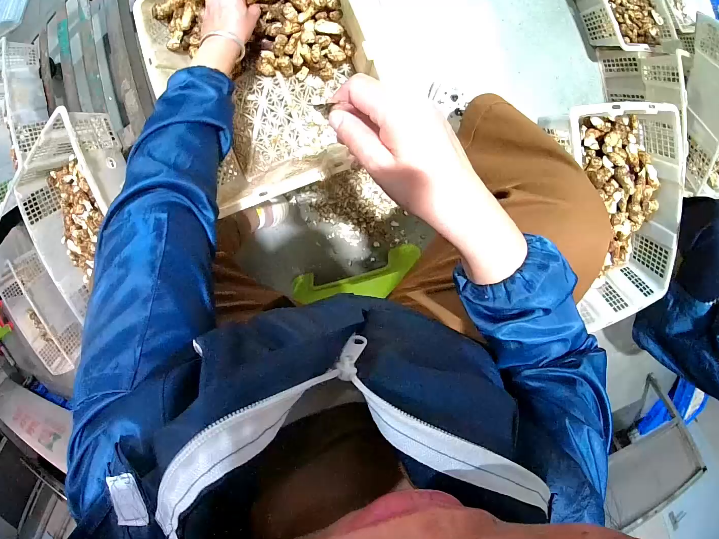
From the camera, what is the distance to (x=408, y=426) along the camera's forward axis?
4.49 inches

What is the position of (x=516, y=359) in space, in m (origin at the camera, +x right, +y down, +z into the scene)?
(0.147, 0.085, 0.258)

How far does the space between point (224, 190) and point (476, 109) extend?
473mm

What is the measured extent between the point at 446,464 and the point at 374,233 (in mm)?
730

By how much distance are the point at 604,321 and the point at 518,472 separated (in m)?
0.660

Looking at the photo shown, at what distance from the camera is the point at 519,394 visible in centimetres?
23.0

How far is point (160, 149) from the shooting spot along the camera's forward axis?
0.230m

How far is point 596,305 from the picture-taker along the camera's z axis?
0.577 metres

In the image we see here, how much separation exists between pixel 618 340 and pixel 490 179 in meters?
1.134

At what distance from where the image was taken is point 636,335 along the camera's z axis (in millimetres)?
712

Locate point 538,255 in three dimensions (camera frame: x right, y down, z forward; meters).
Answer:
(0.142, -0.010, 0.220)

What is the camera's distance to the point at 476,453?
100 millimetres

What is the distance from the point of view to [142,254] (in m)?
0.183

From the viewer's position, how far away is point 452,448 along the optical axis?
0.103 m

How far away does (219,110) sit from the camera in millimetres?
288

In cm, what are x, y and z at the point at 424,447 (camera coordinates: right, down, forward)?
(2.6, 7.1, 10.7)
